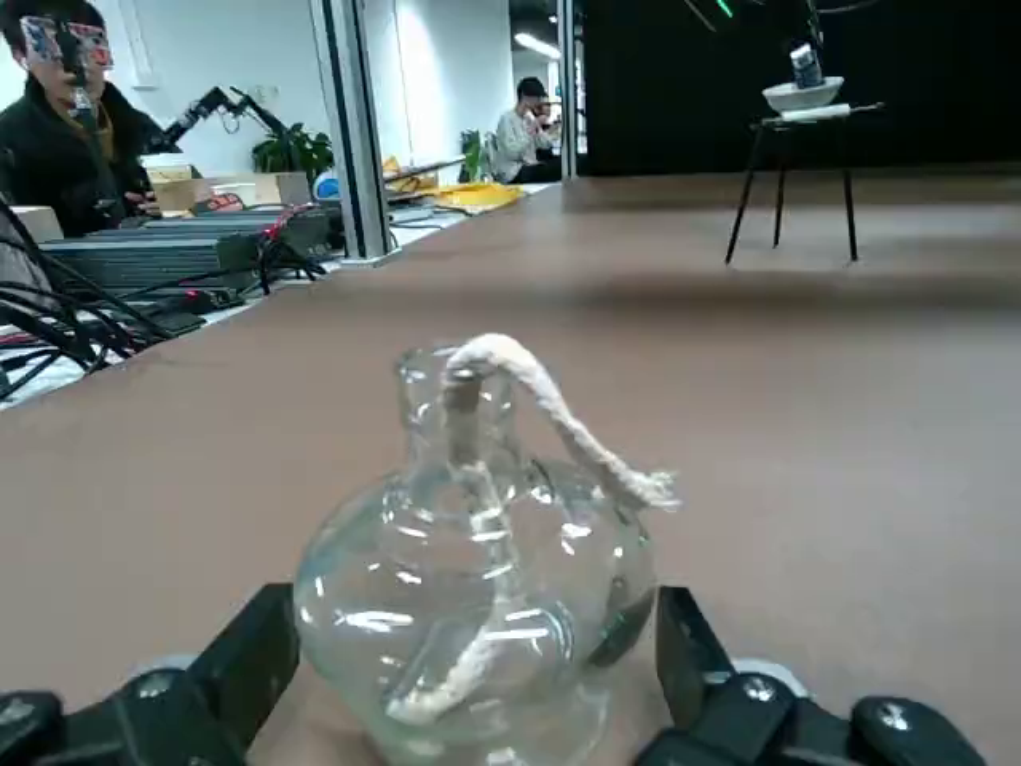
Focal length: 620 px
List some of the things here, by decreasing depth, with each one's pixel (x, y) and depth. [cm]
1. yellow plastic bag: [484, 195]; 135.7 cm
2. cardboard box: [273, 187]; 129.1 cm
3. black electronic device: [214, 251]; 59.2 cm
4. black electronic device: [200, 302]; 56.5 cm
5. white bowl: [785, 96]; 54.4 cm
6. black electronic device: [176, 323]; 50.0 cm
7. white rope: [465, 372]; 12.3 cm

